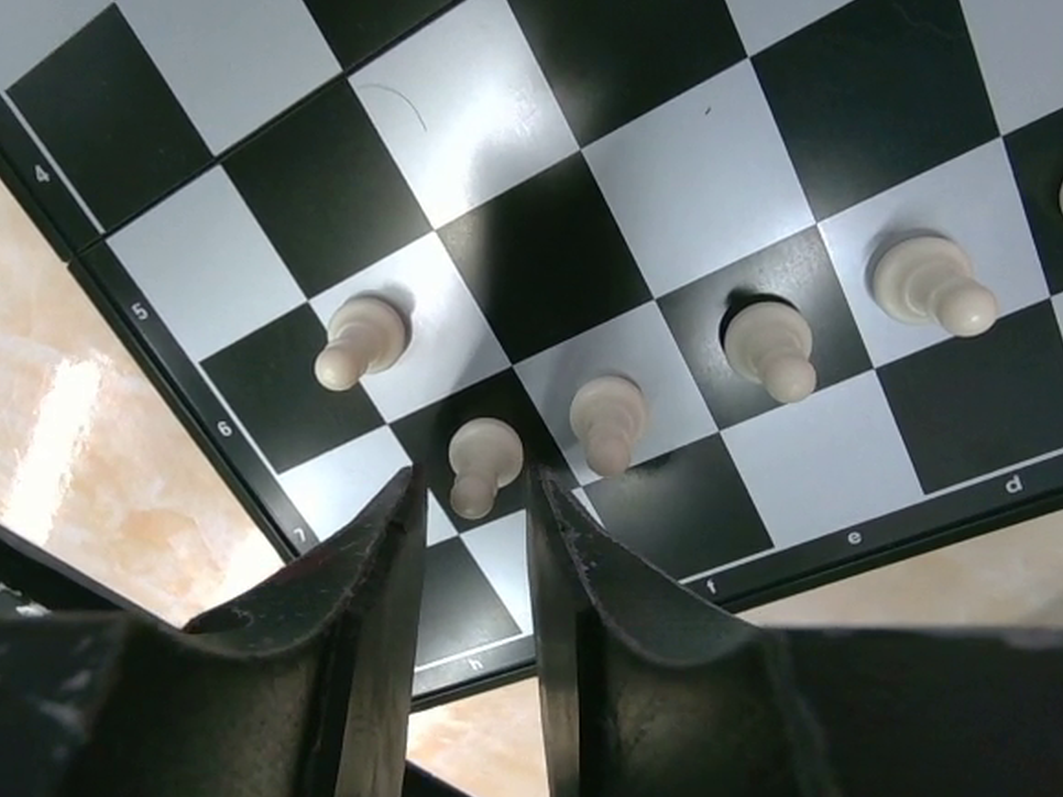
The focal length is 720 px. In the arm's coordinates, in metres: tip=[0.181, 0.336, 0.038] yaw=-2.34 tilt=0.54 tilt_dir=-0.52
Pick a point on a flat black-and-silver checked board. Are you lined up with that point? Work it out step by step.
Flat black-and-silver checked board: pixel (514, 112)
Going straight down, the gripper lands at: (476, 480)
Error right in the picture ≈ 0.005 m
Error up in the picture ≈ 0.072 m
Picture right, in the arm's axes = (cos(yaw), sin(yaw)) = (cos(-2.34), sin(-2.34)) = (-0.696, -0.718)
Picture up, in the arm's axes = (-sin(yaw), cos(yaw)) = (0.718, -0.696)
Move = error right * picture right + error up * picture up = 0.005 * (-0.696, -0.718) + 0.072 * (0.718, -0.696) = (0.048, -0.054) m
Target = tip + move = (0.181, 0.336) + (0.048, -0.054) = (0.229, 0.282) m
Distance to move = sqrt(0.048^2 + (-0.054)^2) = 0.072 m
Lined up (within 0.02 m)? 0.072 >= 0.02, so no
